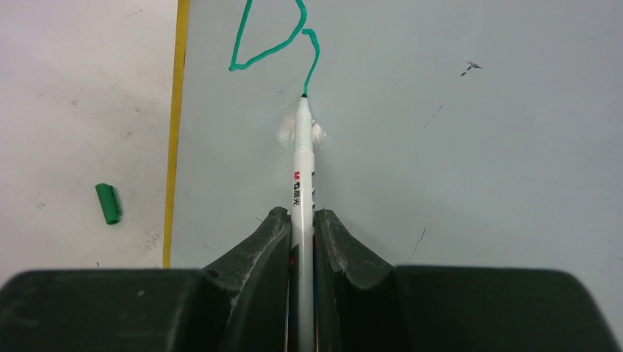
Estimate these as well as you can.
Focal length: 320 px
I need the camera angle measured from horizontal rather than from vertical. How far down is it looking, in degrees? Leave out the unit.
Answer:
66
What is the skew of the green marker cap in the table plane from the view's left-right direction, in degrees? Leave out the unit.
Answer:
62
